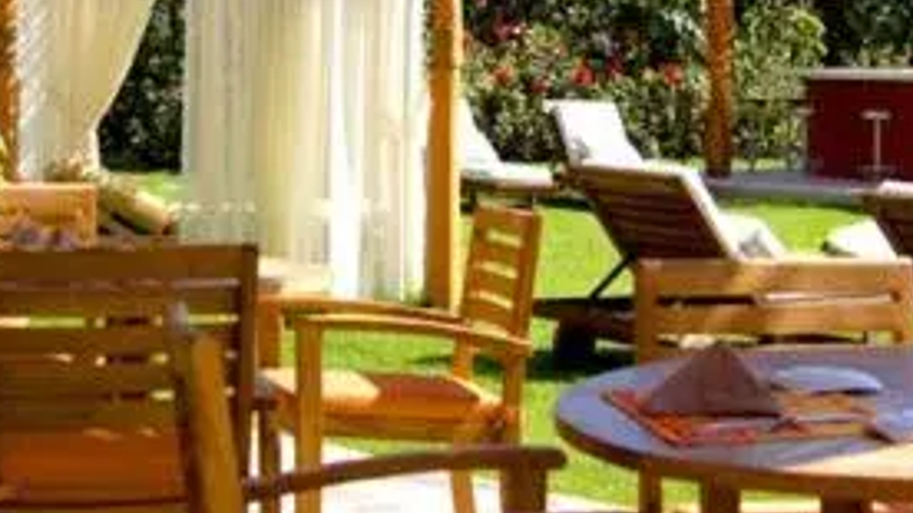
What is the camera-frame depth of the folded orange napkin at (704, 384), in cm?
295.3
